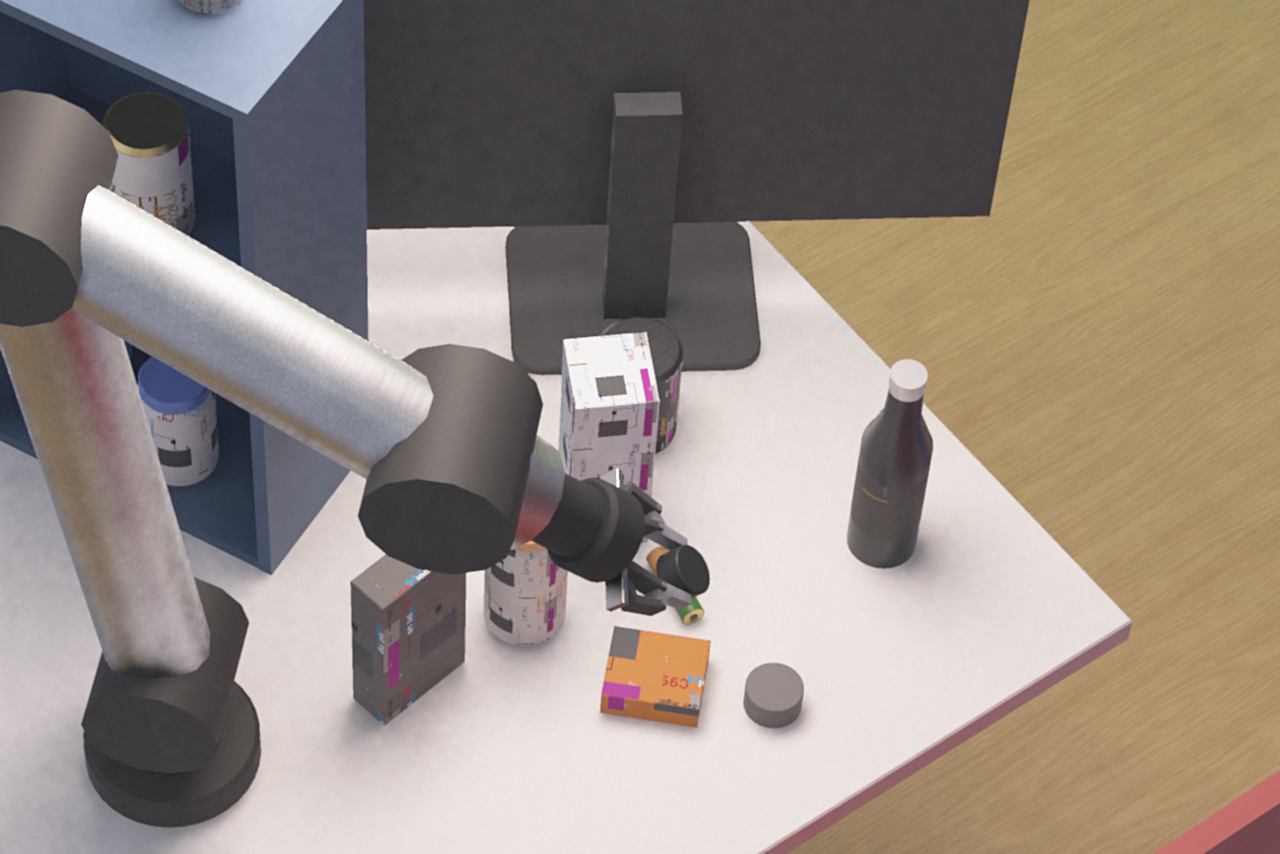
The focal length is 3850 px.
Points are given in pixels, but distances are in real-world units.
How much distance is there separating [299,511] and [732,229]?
1.661 feet

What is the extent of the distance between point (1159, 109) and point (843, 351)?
1.538 m

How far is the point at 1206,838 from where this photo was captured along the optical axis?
2.665 meters

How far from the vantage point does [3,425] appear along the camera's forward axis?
3.296 metres

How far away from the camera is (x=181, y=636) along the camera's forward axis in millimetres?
2936

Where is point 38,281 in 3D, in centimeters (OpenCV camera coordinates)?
(-39.9, -9.6, 255.5)

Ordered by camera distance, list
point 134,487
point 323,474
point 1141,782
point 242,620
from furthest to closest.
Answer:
1. point 1141,782
2. point 323,474
3. point 242,620
4. point 134,487

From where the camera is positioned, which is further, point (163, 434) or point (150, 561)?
point (163, 434)

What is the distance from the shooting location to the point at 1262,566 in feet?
14.481

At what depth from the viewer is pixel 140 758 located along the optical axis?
302.0 centimetres

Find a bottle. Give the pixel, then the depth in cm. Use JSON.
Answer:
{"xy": [892, 473], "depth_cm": 315.6}

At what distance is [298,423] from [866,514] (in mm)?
747

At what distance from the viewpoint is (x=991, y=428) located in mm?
4515

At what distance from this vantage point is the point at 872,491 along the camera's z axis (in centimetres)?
318.5

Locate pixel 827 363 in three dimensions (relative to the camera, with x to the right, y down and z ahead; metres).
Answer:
(0.165, -0.056, 3.394)

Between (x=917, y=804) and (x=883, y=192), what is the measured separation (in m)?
1.071

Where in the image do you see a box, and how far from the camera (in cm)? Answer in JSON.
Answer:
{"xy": [655, 676], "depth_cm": 315.5}

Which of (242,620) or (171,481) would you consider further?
(171,481)

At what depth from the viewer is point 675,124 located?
3198mm
